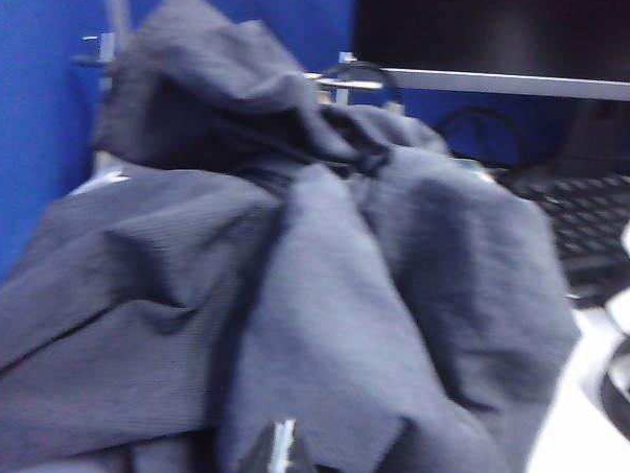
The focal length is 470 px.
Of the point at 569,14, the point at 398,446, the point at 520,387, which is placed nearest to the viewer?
the point at 398,446

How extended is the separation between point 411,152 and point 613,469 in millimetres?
206

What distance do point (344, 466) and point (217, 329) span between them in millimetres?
102

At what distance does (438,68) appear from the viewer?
0.414 metres

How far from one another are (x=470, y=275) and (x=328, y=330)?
3.21 inches

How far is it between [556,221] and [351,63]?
0.223m

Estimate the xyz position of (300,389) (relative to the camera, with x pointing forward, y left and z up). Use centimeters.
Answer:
(16.5, 0.5, -5.3)

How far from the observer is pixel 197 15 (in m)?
0.305

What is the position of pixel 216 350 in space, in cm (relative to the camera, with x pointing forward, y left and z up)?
(23.2, 4.7, -5.5)

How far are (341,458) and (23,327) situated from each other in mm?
137

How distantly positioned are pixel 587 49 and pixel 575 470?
1.131ft

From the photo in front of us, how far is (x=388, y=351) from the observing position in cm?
16.8

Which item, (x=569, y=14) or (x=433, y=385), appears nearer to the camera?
(x=433, y=385)

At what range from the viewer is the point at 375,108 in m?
0.296

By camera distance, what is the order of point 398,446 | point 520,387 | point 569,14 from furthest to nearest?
point 569,14 > point 520,387 > point 398,446

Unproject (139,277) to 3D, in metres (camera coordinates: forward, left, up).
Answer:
(0.222, 0.081, -0.019)

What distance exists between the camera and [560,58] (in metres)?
0.416

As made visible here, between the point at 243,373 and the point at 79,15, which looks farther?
the point at 79,15

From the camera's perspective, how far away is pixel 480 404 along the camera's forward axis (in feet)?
0.769

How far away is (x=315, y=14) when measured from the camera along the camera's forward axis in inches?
20.56

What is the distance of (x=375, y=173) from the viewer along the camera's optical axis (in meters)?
0.243

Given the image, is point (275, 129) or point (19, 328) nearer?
point (19, 328)

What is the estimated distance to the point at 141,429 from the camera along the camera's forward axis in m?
0.202
